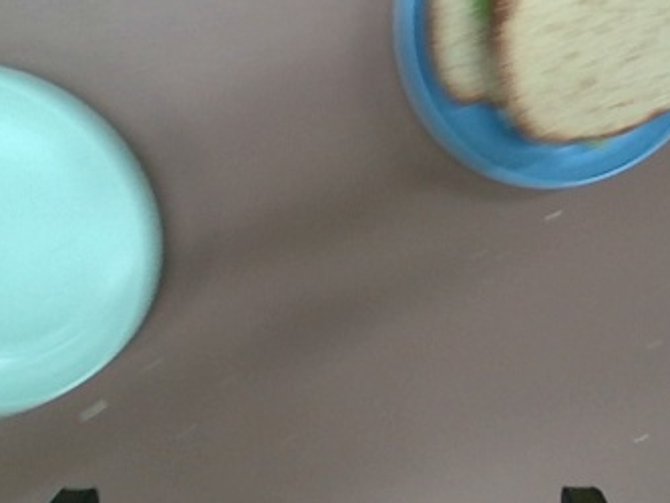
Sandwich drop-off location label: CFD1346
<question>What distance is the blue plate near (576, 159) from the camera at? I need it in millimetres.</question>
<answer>Roughly 472 millimetres.</answer>
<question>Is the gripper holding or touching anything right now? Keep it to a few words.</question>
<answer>No, nothing visible</answer>
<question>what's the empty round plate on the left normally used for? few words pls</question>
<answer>Serving food</answer>
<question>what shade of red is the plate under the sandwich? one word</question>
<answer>Blue</answer>
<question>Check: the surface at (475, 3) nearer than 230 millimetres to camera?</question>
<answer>Nope.</answer>
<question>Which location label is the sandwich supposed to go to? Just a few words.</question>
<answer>CFD1346</answer>
